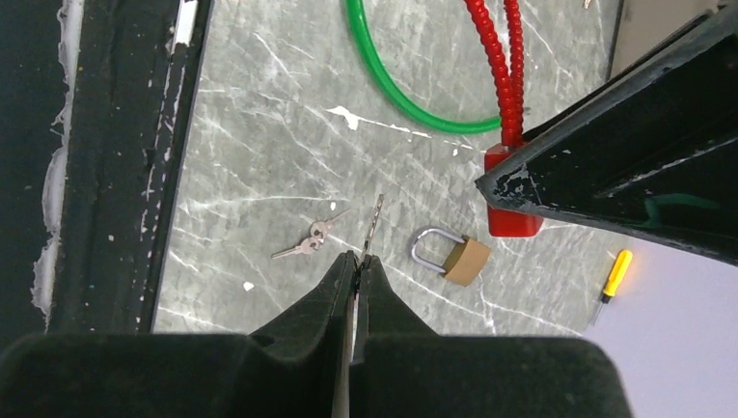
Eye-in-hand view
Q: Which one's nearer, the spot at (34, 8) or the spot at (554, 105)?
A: the spot at (34, 8)
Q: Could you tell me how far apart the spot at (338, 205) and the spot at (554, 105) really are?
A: around 0.282 meters
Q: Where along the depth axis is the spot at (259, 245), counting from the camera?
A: around 0.374 meters
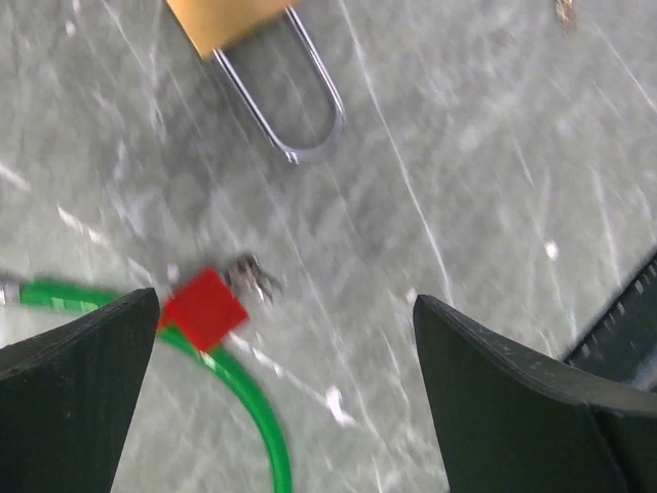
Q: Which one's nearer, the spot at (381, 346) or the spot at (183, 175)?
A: the spot at (183, 175)
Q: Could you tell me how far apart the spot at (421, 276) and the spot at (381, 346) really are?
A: around 0.050 meters
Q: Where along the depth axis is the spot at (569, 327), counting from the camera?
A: around 0.328 meters
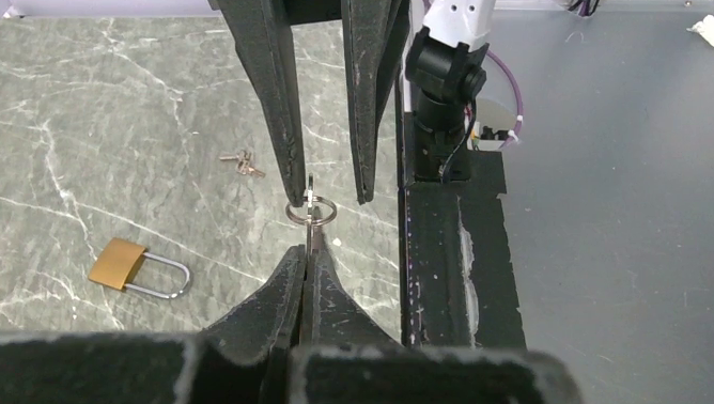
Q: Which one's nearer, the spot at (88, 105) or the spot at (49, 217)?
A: the spot at (49, 217)
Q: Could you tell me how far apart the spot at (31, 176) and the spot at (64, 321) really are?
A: around 0.228 meters
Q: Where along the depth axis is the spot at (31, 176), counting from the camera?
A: around 0.595 meters
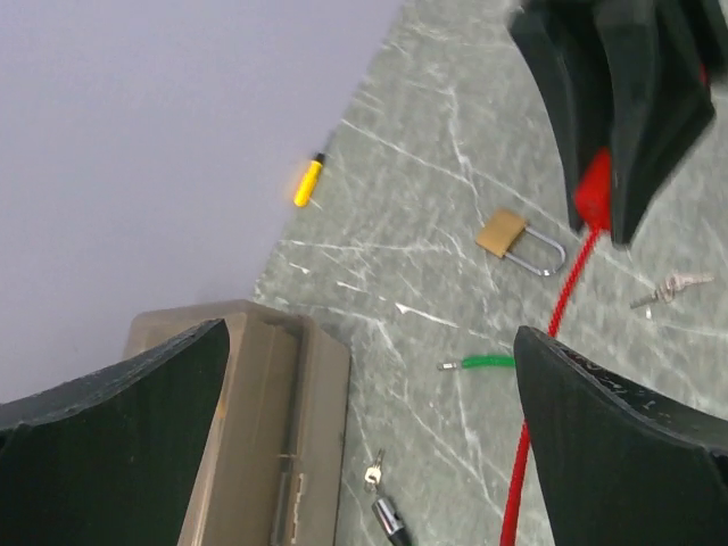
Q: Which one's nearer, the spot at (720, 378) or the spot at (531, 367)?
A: the spot at (531, 367)
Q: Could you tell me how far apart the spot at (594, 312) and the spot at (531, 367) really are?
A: around 0.452 meters
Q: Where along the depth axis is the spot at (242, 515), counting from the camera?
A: around 0.479 meters
